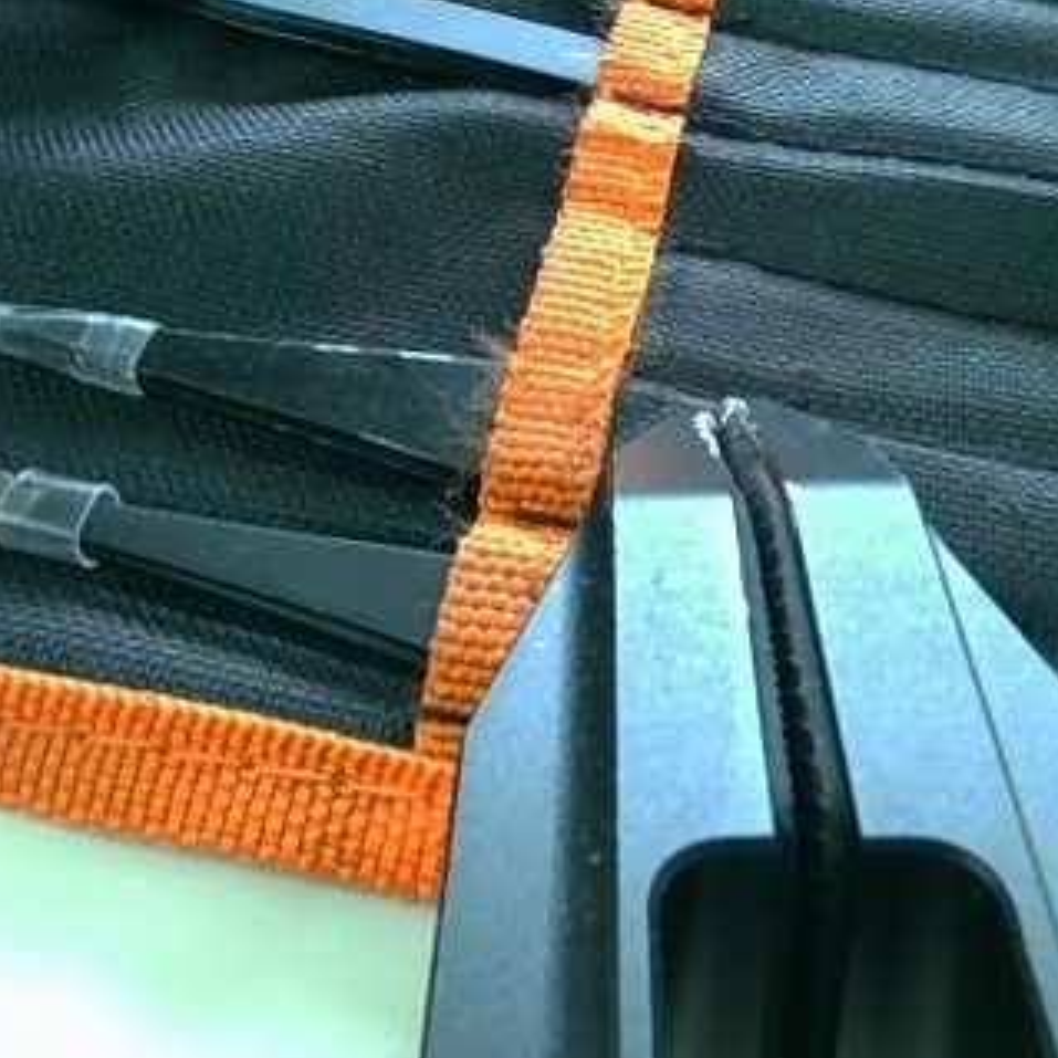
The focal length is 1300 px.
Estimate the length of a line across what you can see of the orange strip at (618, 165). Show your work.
Actual size: about 1.0 cm
Edge pixels: (574, 154), (671, 180)
Size in the image = sqrt((671 - 574)^2 + (180 - 154)^2) = 100 px
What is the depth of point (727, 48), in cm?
14.1
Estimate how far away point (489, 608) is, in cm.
10.4
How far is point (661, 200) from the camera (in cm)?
12.8
